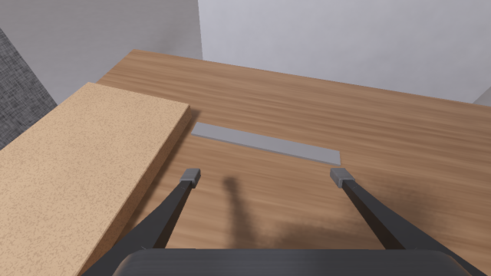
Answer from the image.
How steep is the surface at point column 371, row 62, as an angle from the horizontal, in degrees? 90
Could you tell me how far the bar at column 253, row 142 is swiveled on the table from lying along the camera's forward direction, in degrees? 82
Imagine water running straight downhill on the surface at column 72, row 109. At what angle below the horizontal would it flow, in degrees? 0
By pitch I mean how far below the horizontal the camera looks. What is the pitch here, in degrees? 49
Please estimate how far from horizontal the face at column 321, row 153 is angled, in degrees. 0
